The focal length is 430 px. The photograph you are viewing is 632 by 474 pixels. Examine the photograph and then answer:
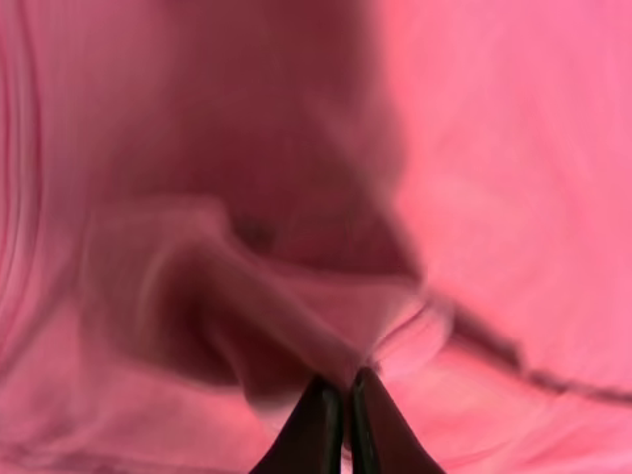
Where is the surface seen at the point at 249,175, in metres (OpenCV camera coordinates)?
(-0.023, -0.022, 0.155)

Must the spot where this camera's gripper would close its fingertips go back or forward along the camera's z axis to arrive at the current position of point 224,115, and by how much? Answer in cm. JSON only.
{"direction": "forward", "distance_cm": 5.3}

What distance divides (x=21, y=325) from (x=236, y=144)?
85mm

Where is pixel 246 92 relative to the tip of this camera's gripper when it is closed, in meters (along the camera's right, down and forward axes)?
(-0.030, -0.084, 0.056)

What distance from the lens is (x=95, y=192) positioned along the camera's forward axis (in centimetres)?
13.3

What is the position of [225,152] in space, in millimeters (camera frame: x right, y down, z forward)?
(-31, -29, 150)

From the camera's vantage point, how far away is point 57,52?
4.88 inches

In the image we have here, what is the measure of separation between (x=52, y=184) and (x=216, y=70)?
0.061 meters

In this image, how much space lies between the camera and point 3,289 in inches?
4.94

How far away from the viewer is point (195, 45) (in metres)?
0.141

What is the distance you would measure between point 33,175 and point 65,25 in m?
0.043

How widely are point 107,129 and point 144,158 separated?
0.042 feet

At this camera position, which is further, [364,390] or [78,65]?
[78,65]

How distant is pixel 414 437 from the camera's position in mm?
63

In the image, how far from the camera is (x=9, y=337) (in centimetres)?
12.8

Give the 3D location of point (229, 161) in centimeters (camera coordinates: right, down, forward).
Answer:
(-3.0, -2.6, 15.1)

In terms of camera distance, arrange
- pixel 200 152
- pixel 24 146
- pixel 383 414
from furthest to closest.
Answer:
pixel 200 152
pixel 24 146
pixel 383 414

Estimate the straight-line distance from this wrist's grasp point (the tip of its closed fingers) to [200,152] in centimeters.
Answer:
9.2

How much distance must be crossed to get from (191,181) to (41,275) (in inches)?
2.02

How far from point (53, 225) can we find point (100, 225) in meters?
0.012

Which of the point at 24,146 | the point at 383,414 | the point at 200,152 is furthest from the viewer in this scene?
the point at 200,152

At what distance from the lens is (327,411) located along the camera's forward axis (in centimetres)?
7.2

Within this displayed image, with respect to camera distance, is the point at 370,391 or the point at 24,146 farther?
the point at 24,146

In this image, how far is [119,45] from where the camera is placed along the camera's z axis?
0.131 meters

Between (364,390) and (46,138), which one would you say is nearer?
(364,390)

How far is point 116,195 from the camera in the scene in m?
0.136
